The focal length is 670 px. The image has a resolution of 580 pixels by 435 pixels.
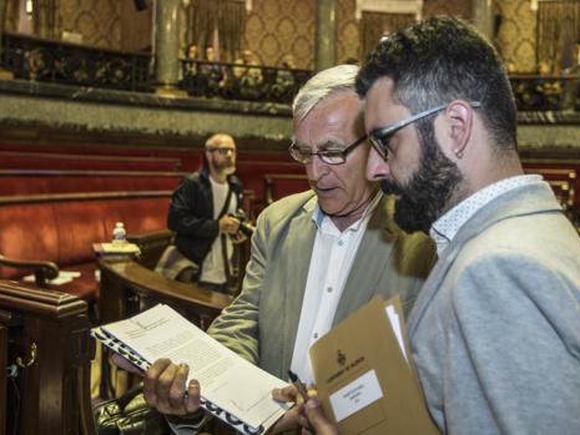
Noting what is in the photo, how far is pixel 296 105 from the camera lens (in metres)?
1.87

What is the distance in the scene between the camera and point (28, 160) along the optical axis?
7.80m

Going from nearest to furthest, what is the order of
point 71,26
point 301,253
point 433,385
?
point 433,385 < point 301,253 < point 71,26

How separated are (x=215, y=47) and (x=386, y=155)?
1430 centimetres

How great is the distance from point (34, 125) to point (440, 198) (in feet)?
31.3

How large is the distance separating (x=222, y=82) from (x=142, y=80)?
1.39 metres

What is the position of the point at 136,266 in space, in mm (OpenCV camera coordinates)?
(-713, 227, 3158)

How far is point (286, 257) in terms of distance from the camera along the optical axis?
188 centimetres

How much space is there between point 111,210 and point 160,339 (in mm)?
4232

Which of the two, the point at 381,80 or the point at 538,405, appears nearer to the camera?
the point at 538,405

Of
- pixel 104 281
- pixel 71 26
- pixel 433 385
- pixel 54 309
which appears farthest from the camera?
pixel 71 26

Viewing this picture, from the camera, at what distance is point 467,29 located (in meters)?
1.14

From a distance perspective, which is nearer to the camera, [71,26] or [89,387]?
[89,387]

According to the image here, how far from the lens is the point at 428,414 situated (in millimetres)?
1047

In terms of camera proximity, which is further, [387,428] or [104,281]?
[104,281]

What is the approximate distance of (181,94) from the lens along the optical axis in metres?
11.3

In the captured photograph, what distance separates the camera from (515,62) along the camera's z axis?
16.2m

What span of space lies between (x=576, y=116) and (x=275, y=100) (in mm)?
5452

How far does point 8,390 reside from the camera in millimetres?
1679

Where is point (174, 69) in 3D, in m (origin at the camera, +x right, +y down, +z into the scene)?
(-1.93, -2.48, 11.29)

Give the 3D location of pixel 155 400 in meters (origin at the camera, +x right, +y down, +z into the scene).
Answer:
(-0.30, 0.40, 1.49)

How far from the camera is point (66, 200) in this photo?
5.25 metres

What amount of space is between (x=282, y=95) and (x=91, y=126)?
3.70 metres
